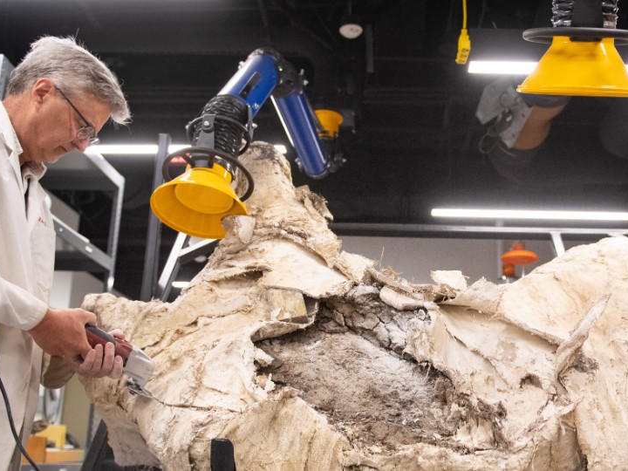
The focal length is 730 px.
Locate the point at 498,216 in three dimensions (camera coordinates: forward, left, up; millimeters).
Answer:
(7561, -1952, 199)

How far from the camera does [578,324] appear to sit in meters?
2.03

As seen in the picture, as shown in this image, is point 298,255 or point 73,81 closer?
point 73,81

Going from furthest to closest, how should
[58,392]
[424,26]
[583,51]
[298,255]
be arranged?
[58,392]
[424,26]
[583,51]
[298,255]

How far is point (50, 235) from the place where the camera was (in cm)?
221

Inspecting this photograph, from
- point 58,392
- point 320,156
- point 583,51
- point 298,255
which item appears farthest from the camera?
point 58,392

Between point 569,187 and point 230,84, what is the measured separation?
18.6 feet

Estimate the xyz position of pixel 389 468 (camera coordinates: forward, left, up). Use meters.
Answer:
(1.66, -0.17, -0.53)

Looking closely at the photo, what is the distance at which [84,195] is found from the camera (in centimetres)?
937

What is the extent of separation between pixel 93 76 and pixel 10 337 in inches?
29.4

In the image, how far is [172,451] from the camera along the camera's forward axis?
67.2 inches

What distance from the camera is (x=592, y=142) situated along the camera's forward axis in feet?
22.6

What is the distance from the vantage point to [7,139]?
6.60 ft

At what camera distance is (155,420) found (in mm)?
1817

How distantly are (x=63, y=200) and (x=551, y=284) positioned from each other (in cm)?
804

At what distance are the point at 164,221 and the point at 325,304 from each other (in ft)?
2.17

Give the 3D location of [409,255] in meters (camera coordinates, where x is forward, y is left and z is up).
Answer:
(4.31, -0.57, -0.12)

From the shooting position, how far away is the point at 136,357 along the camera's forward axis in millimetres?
1884

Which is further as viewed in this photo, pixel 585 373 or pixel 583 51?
pixel 583 51

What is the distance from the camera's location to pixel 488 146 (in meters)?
6.58

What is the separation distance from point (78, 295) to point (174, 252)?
7.76 meters

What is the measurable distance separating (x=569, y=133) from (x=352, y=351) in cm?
560

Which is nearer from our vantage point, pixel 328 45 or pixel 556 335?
pixel 556 335
